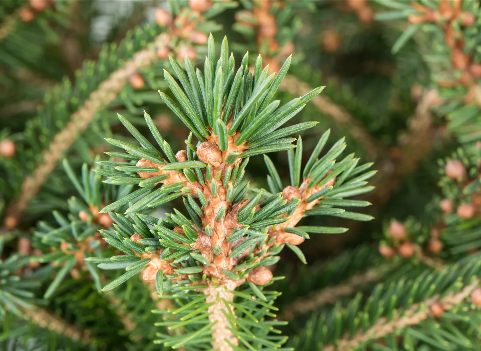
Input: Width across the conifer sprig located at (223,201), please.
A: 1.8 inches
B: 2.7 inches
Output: A
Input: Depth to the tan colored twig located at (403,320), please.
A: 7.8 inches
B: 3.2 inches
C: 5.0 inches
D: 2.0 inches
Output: C
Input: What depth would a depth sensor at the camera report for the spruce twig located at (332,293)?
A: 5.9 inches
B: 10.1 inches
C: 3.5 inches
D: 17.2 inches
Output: A
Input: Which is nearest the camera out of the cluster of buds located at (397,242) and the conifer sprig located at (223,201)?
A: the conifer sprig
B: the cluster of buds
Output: A
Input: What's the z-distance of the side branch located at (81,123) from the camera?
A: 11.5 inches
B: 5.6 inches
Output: B
